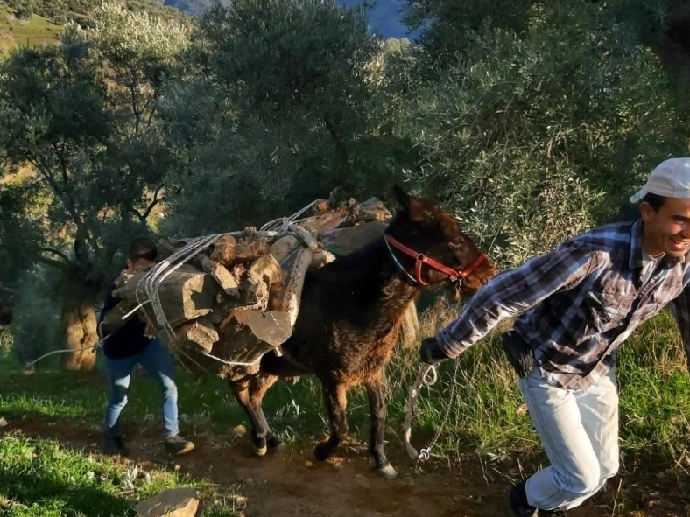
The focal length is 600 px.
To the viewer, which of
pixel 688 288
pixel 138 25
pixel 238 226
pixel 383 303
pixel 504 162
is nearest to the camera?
pixel 688 288

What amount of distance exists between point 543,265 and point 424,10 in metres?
8.25

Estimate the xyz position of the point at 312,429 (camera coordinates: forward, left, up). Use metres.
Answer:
(7.20, 0.41, -2.08)

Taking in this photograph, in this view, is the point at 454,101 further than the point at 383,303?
Yes

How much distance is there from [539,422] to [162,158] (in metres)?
15.6

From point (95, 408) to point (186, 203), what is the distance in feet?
17.1

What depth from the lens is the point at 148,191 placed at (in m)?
18.3

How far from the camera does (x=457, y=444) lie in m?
5.92

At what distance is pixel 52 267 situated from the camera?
62.0 ft

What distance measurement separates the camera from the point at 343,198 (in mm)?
12405

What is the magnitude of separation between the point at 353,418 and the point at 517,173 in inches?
134

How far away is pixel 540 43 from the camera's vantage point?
6962 mm

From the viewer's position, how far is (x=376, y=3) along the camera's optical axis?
1552cm

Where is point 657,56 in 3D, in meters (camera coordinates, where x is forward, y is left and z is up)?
(7.00, -3.42, 2.23)

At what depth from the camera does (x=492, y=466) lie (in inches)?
222

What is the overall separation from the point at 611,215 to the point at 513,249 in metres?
2.07

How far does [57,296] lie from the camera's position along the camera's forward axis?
1985 centimetres

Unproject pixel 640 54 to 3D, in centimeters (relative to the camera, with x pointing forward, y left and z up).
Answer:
(678, -314, 218)

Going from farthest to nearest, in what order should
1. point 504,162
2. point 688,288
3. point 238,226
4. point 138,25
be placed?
1. point 138,25
2. point 238,226
3. point 504,162
4. point 688,288

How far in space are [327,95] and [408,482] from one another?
894cm

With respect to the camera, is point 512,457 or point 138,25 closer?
point 512,457

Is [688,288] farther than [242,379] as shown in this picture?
No

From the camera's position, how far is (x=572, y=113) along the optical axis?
6.81m
